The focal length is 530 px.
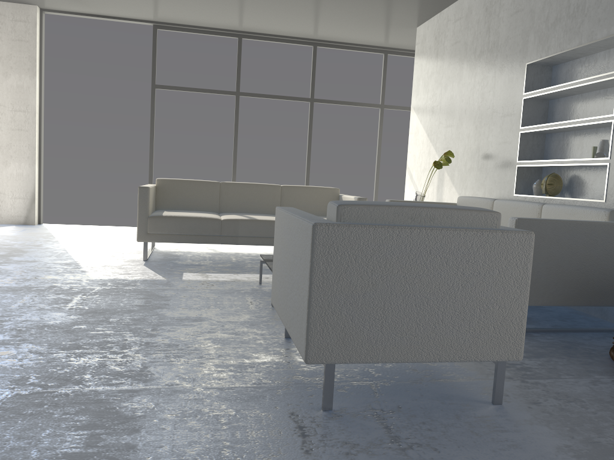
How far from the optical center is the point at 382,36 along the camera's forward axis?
648 centimetres

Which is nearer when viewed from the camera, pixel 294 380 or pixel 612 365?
pixel 294 380

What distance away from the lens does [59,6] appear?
19.7 ft

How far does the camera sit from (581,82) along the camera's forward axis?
11.1 ft

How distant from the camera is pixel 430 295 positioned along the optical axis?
66.3 inches

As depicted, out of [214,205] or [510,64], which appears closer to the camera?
[510,64]

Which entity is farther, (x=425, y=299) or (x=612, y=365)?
(x=612, y=365)

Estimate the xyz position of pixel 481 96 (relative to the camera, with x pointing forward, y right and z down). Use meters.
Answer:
(4.58, 1.50, -1.16)

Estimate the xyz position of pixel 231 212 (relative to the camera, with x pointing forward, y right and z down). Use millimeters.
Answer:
(4914, -695, -158)

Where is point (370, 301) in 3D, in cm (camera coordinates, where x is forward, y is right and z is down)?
(165, 20, 22)

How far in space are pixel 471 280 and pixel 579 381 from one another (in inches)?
30.4

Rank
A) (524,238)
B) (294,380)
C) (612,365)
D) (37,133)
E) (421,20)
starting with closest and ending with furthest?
(524,238)
(294,380)
(612,365)
(421,20)
(37,133)

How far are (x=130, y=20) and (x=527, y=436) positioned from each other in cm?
631

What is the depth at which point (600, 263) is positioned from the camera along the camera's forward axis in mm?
2718

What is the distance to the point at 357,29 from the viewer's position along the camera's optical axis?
621 cm

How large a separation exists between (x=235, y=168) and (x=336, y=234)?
17.6ft

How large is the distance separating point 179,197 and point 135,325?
247 centimetres

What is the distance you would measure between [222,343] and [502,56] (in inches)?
132

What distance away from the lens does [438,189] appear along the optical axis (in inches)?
210

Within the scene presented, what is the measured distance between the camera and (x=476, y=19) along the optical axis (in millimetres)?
4702

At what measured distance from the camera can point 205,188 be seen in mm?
4840

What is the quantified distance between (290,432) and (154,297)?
1.74m

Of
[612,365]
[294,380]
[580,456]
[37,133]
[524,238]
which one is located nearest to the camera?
[580,456]
